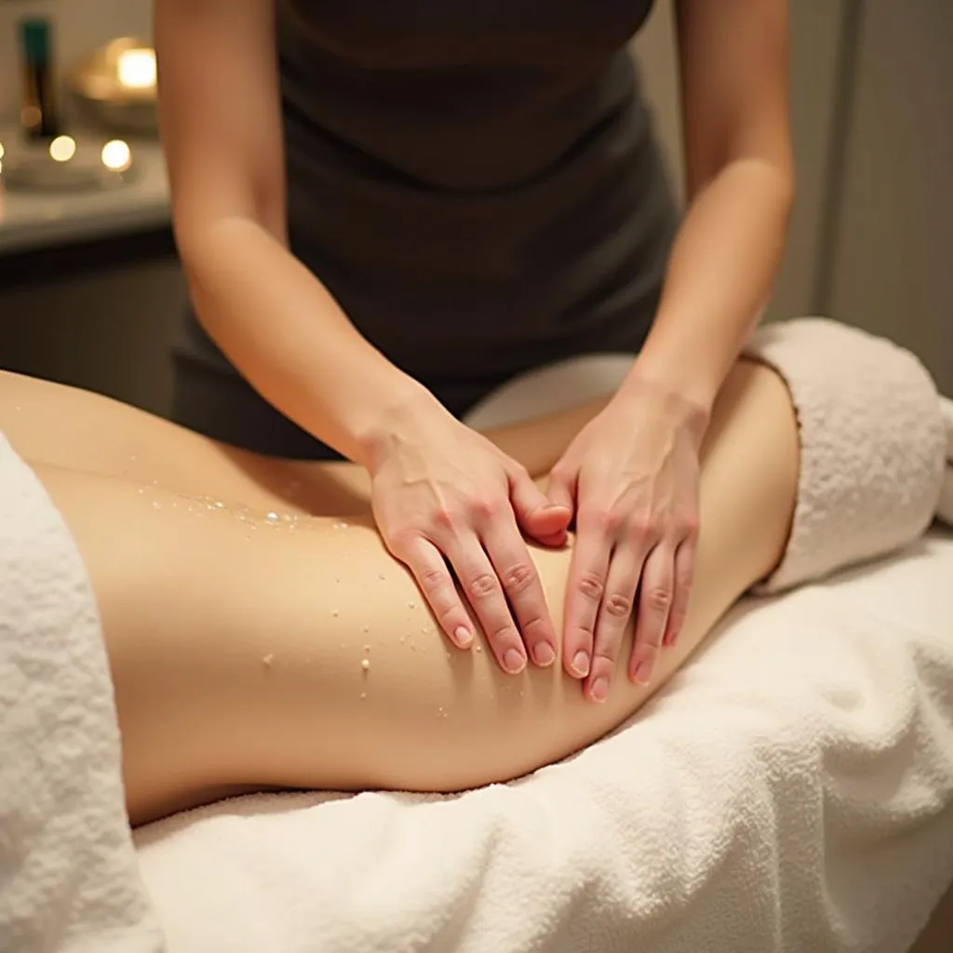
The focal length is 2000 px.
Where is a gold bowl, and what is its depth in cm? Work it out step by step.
Pixel: (118, 87)
Edge pixels: (107, 43), (129, 131)
Size in pixels = √((129 - 107)² + (131 - 43)²) = 91 px
Actual size ≈ 8.8 cm
Distance = focal length · actual size / size in pixels = 2000 · 8.8 / 91 = 193.4 cm
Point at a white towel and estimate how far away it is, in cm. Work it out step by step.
Pixel: (854, 445)
Edge pixels: (846, 325), (864, 559)
Size in pixels = √((864 - 846)² + (559 - 325)²) = 235 px
Actual size ≈ 13.7 cm
Distance = focal length · actual size / size in pixels = 2000 · 13.7 / 235 = 116.6 cm
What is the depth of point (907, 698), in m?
1.060
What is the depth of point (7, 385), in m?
1.083
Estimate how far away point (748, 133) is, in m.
1.279
